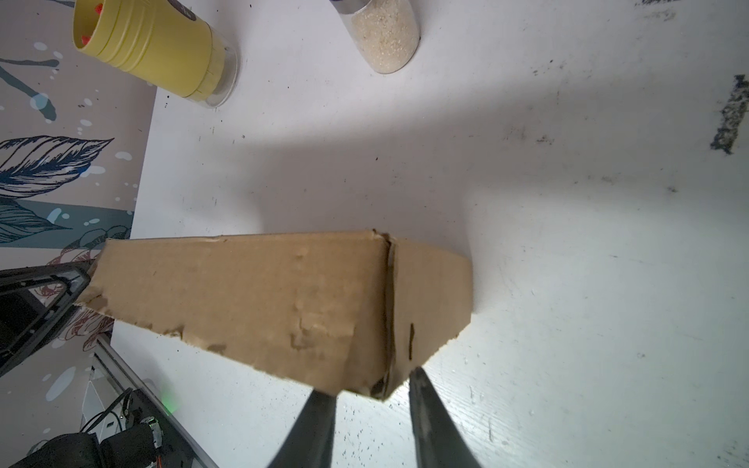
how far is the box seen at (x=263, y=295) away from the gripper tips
0.050 meters

